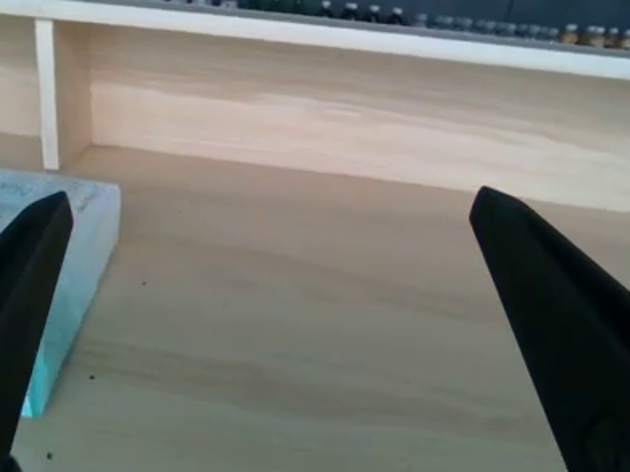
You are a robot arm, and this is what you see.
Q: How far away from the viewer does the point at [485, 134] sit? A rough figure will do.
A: Somewhere near 545 mm.
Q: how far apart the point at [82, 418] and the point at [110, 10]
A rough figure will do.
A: Somewhere around 389 mm.
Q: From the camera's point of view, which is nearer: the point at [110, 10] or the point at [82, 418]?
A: That's the point at [82, 418].
